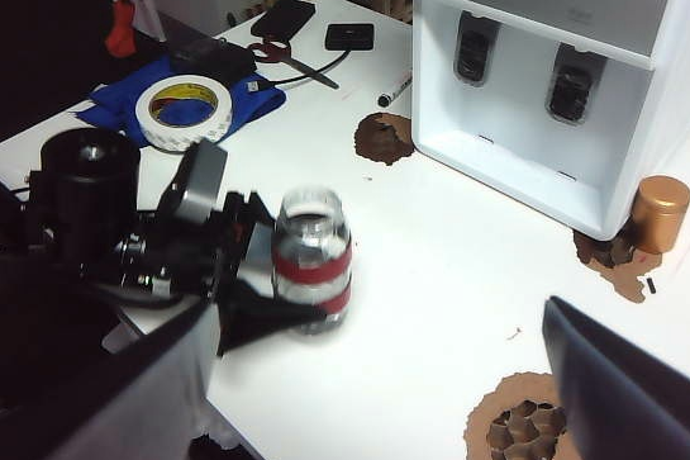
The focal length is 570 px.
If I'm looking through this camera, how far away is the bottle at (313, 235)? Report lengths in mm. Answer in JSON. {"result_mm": 433}
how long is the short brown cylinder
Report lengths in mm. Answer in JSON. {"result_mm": 76}
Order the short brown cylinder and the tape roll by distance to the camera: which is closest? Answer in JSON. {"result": "short brown cylinder"}
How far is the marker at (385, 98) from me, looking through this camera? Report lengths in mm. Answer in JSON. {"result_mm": 777}
